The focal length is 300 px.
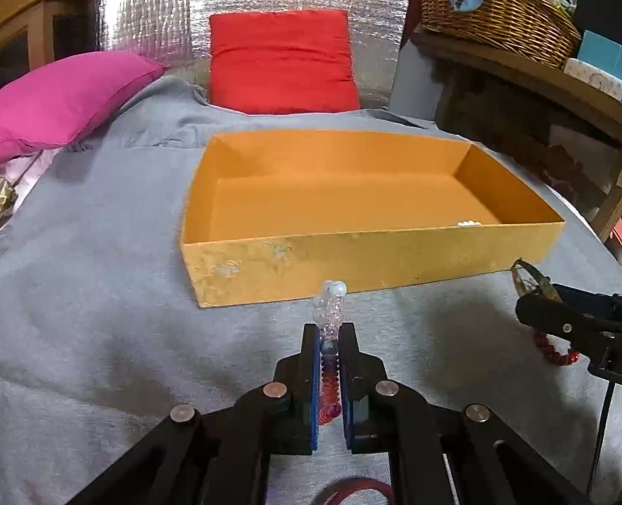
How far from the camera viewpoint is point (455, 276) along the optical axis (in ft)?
0.791

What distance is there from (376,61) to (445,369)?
38.09 inches

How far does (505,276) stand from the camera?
0.252m

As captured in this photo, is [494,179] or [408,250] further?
[494,179]

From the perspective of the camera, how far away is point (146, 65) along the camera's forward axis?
45.5 centimetres

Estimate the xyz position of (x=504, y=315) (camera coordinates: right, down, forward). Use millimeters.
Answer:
(171, 55, 217)

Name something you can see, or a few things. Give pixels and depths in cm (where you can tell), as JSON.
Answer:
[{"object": "pastel bead bracelet", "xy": [330, 311]}, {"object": "orange box", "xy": [324, 262], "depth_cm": 19.8}, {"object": "red pillow", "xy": [281, 60], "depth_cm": 65.4}, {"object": "pink pillow", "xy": [55, 108]}, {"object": "wicker basket", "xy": [493, 17]}]

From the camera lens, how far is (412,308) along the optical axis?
22.0 centimetres

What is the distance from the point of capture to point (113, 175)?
35.5 cm

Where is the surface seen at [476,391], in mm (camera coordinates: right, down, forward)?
(114, 97, 166)

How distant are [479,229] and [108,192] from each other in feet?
1.403

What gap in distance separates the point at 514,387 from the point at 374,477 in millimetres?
125

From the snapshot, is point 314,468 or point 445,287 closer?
point 314,468

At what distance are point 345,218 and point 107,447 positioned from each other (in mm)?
289

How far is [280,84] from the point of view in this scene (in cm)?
65.3

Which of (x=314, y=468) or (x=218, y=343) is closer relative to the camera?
(x=314, y=468)

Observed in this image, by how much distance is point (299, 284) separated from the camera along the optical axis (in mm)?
208

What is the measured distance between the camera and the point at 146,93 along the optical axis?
44.1 cm
